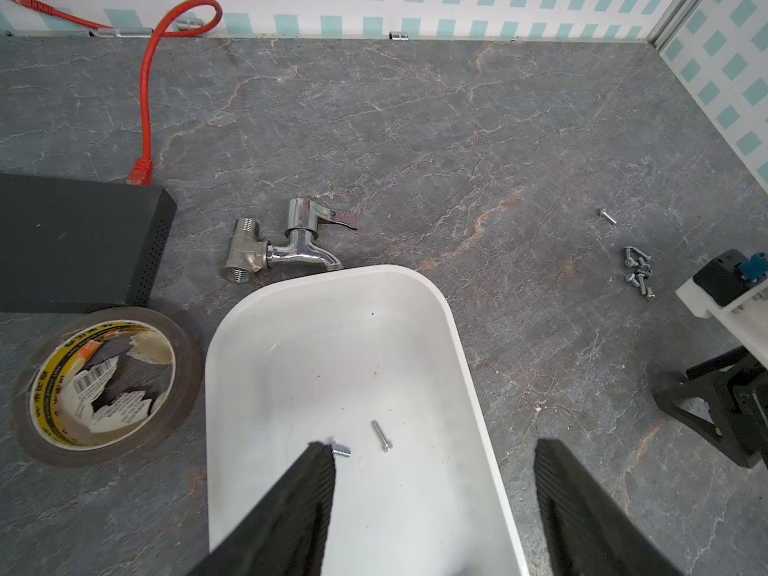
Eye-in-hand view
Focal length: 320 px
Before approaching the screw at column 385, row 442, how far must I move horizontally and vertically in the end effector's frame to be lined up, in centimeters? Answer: 3.5 to the left, then 13.3 down
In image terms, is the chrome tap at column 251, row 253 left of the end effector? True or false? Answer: True
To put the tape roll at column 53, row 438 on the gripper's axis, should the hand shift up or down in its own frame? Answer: down
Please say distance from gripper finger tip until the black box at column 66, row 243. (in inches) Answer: 12.6
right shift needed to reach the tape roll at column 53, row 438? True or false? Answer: False
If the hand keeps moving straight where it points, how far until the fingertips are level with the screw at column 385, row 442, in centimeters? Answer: 10.9
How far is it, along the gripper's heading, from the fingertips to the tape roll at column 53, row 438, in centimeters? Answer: 7.6
